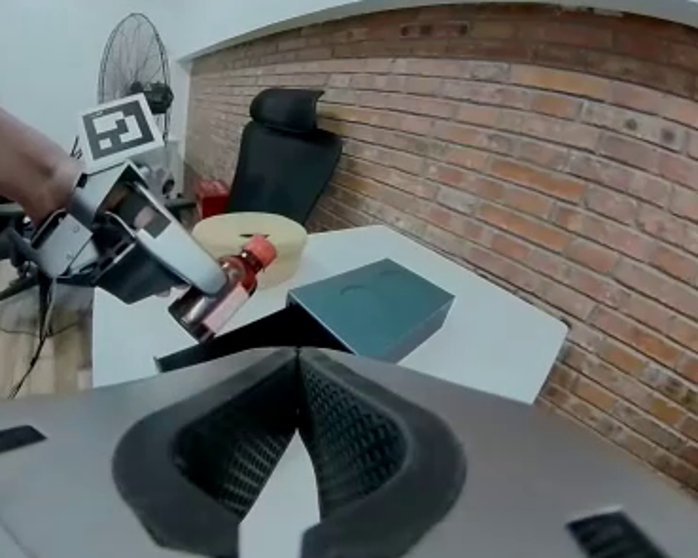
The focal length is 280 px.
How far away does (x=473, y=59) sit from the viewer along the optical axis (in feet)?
2.015

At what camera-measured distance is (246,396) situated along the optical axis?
7.8cm

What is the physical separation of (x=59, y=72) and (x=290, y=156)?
2.506 metres

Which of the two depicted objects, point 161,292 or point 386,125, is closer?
point 161,292

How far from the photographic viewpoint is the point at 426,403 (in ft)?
0.247

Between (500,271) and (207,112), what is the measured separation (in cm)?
226.6

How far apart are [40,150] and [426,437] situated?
311 mm

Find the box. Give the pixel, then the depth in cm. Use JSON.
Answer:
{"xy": [260, 333], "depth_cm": 38.4}

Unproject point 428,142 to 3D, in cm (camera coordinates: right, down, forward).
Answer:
(24.7, -39.1, 78.4)

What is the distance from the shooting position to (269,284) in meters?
0.524

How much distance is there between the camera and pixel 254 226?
21.37 inches

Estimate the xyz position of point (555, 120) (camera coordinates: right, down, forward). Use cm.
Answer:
(50.2, -33.8, 55.0)

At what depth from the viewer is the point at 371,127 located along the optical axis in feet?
2.951

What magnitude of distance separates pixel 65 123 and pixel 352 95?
2622 millimetres

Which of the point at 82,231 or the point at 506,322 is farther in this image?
the point at 506,322

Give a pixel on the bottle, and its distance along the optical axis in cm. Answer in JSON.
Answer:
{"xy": [224, 284], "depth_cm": 21.4}

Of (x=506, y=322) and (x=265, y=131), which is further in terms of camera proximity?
(x=265, y=131)

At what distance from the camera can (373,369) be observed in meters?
0.097

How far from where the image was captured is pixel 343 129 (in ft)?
3.217
